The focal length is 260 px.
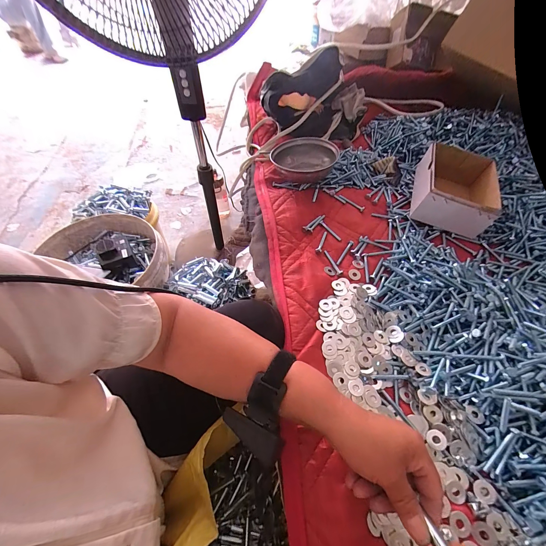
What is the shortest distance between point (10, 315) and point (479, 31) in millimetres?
870

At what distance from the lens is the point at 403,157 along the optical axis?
67.3 centimetres

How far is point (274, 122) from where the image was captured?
67.5 cm

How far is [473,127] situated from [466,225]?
30.9 centimetres

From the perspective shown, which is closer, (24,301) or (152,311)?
(24,301)

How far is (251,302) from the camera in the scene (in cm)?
39.5

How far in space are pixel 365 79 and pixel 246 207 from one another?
47.8cm

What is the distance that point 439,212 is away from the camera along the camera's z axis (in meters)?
0.489

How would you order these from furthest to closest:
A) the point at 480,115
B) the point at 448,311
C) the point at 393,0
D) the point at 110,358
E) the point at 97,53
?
the point at 97,53 → the point at 393,0 → the point at 480,115 → the point at 448,311 → the point at 110,358

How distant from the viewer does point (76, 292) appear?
0.739 feet

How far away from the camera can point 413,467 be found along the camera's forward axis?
241mm

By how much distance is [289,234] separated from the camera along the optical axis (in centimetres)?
49.8

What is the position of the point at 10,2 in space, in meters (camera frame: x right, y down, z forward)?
(-1.121, -1.154, 1.120)

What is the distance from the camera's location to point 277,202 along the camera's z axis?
0.542 meters

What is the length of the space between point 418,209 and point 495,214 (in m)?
0.122

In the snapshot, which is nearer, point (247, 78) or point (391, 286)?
point (391, 286)

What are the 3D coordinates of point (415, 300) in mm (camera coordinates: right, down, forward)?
(231, 45, 426)

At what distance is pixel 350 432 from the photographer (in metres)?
0.245

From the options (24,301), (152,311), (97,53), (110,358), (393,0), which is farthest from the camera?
(97,53)

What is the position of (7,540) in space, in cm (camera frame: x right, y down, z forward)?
(-14.3, 14.4, 14.1)

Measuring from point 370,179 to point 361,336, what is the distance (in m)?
0.382

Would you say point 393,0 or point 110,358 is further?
point 393,0

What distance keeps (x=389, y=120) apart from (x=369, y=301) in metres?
0.556
